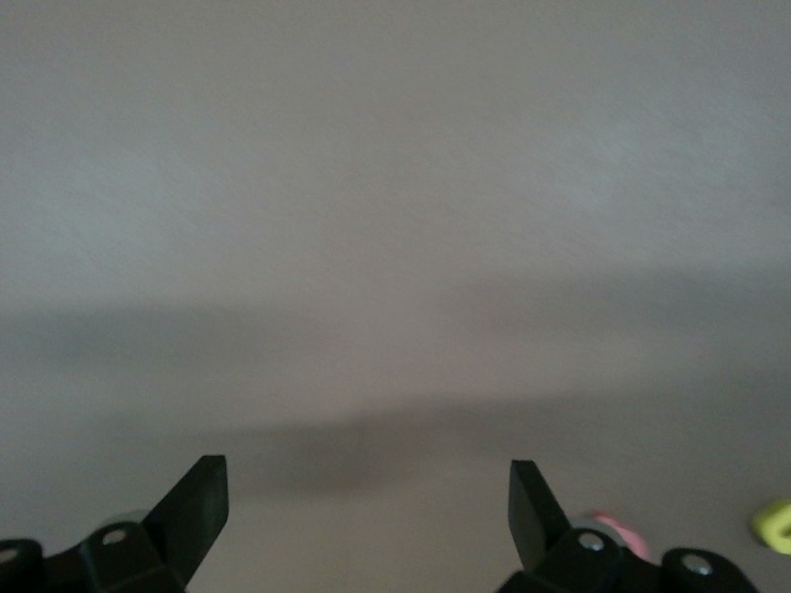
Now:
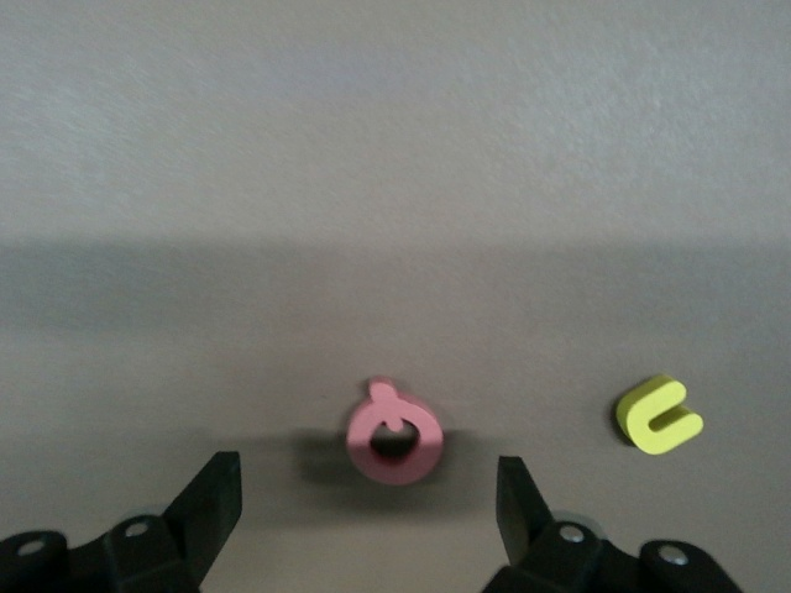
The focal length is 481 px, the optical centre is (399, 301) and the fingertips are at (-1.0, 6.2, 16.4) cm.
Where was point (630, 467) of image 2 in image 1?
[765, 560]
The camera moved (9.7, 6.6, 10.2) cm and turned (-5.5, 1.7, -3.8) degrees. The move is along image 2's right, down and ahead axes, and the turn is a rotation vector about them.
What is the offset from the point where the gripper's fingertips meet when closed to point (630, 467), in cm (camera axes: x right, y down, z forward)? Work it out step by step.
Match in image 1: (765, 560)
Lens distortion: small
Corrected for the turn = (765, 560) rotated by (5.5, -1.7, 3.8) degrees = (712, 520)
Disparity in x = 712 - 630 = 82 px
Pixels from centre = 712 - 399 = 313 px
Depth = (focal length × move right - pixels from centre × move ahead) / disparity = (481 × 9.7 - 313 × 10.2) / 82 = (4665.7 - 3192.6) / 82 = 1473.1 / 82 = 18.0 cm
Right of the camera ≈ 8.8 cm
Down from the camera ≈ 6.3 cm
From the fingertips = (right, down, depth) - fingertips = (8.8, 6.3, 18.0) - (-1.0, 6.2, 16.4) = (9.8, 0.1, 1.6) cm
Between the fingers? no
